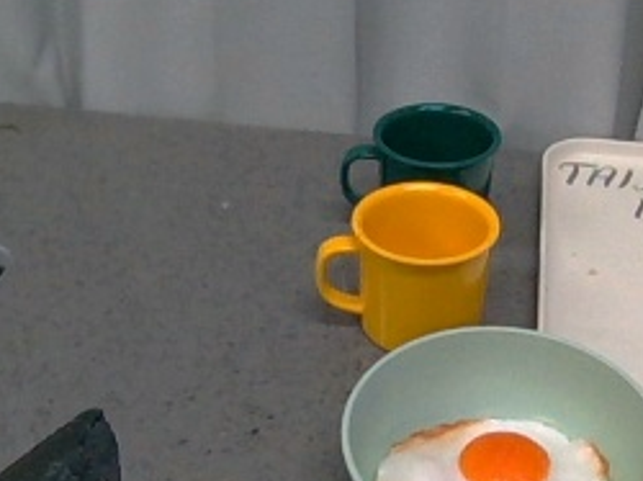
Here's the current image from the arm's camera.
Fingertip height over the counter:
275 mm.
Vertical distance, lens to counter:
347 mm.
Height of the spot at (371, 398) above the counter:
53 mm.
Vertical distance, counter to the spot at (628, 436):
40 mm.
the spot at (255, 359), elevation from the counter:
0 mm.
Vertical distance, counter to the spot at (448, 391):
35 mm.
